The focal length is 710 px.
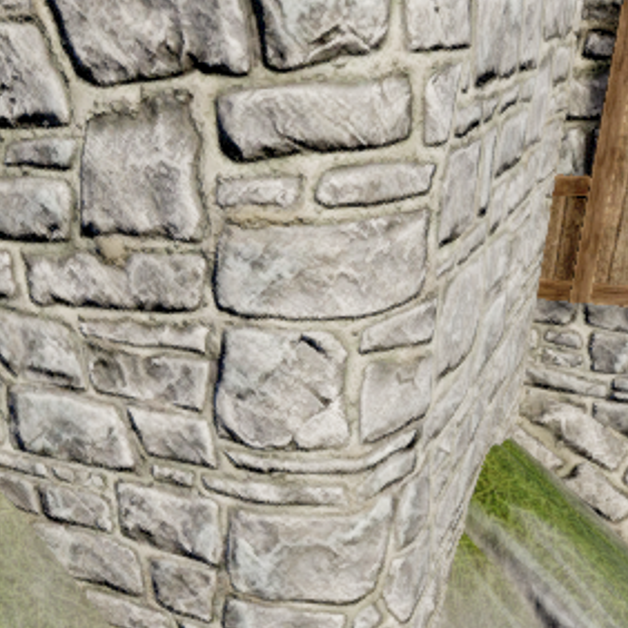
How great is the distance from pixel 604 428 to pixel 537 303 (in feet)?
4.33

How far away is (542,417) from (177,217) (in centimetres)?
494

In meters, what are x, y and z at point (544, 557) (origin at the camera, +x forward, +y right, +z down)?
(5.01, 1.63, 1.75)

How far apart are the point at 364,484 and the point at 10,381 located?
6.47 feet

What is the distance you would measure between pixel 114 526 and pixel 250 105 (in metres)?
2.32

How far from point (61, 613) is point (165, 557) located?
922 mm

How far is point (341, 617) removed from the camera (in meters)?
3.49

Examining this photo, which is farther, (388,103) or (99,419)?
(99,419)

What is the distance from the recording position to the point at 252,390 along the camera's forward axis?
10.1 ft

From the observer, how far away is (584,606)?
16.0 ft

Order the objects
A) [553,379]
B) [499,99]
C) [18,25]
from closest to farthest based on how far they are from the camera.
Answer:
[18,25], [499,99], [553,379]

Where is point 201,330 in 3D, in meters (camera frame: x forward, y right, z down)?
(3.08, -0.49, 0.09)

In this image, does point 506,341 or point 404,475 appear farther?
point 506,341

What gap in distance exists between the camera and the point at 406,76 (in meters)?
2.83

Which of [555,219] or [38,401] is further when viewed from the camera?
[555,219]

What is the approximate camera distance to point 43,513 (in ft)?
13.1

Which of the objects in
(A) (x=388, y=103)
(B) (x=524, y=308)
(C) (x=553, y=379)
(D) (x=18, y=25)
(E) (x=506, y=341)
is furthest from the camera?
(C) (x=553, y=379)

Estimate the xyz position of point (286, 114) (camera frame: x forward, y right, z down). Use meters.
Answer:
(2.73, -0.11, -0.67)

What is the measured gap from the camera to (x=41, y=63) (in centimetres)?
299

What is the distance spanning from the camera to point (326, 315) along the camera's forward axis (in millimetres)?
2964

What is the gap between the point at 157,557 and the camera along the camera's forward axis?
370cm

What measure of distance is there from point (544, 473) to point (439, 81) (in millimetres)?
4473

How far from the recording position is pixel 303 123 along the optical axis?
274 centimetres
